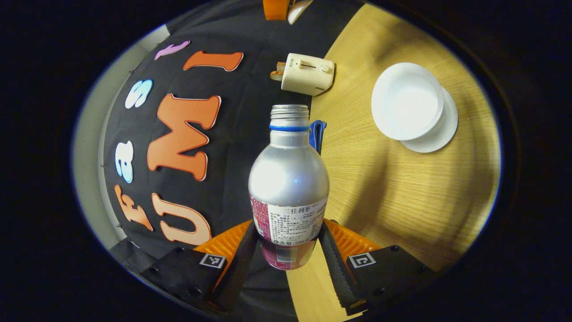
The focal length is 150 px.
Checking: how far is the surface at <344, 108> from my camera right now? 32.3 centimeters
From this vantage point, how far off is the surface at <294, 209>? 9.0 centimeters
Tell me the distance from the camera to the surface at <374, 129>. 20.7 centimeters
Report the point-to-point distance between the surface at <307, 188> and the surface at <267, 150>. 4.1 centimeters
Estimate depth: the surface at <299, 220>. 9.4 centimeters
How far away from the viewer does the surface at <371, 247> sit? 7.8 centimeters
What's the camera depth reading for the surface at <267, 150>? 10.1 centimeters
